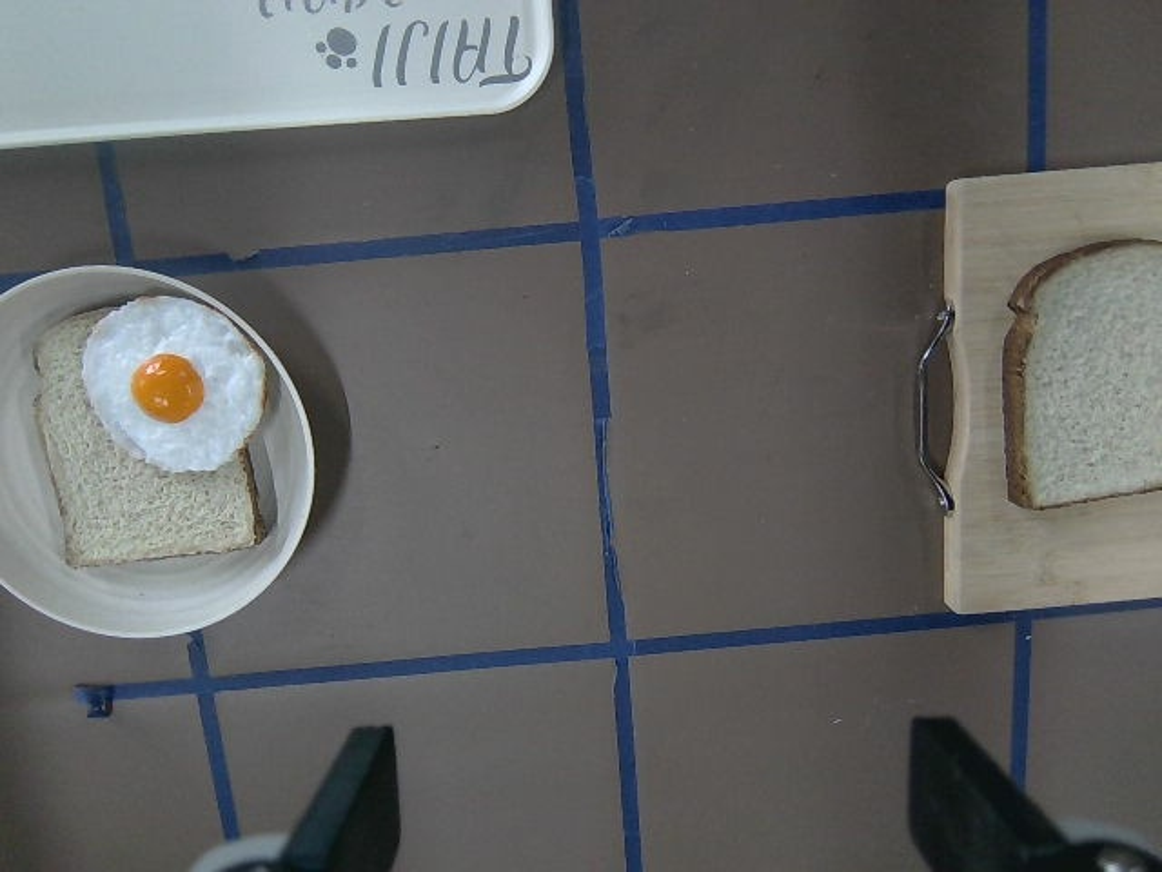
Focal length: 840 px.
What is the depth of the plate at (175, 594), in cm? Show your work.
Real size ≈ 19.5 cm
Opposite edges: (157, 275), (157, 636)
Size in the image = 636 - 275 = 361 px
Depth = focal length × real size / size in the image = 840 × 19.5 / 361 = 45.4 cm
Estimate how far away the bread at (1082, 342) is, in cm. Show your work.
Real size ≈ 13.3 cm
Opposite edges: (1082, 247), (1082, 500)
Size in the image = 500 - 247 = 253 px
Depth = focal length × real size / size in the image = 840 × 13.3 / 253 = 44.2 cm
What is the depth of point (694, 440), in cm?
46.9
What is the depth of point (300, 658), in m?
0.492
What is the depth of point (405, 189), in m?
0.440
